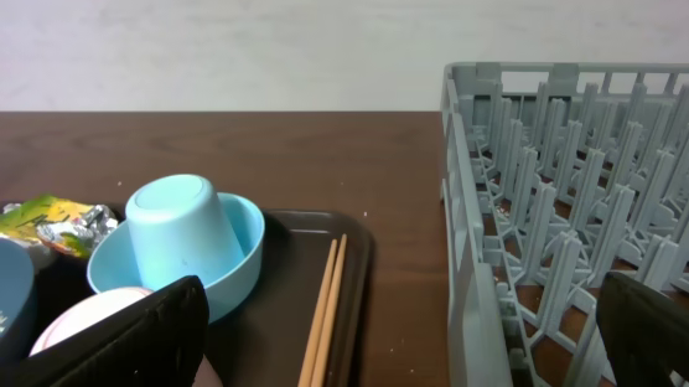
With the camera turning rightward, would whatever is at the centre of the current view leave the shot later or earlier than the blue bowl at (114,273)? later
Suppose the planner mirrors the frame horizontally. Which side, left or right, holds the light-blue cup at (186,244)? right
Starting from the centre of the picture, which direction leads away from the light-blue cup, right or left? right
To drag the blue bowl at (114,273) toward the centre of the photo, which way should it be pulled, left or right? right
